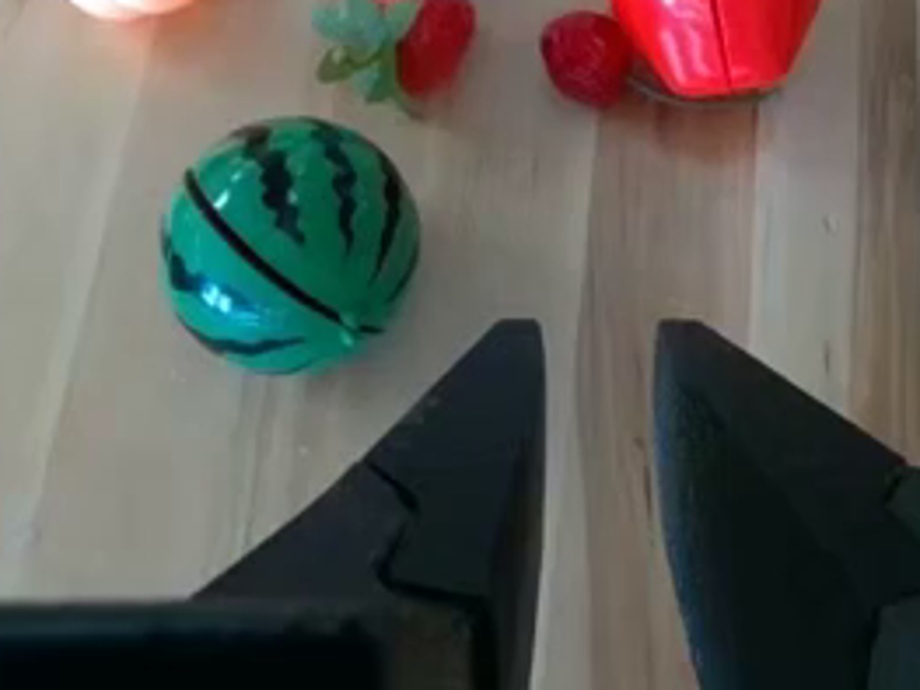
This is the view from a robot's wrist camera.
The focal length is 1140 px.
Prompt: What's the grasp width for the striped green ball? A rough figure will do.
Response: ~0.06 m

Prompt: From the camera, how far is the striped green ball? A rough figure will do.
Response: ~0.25 m

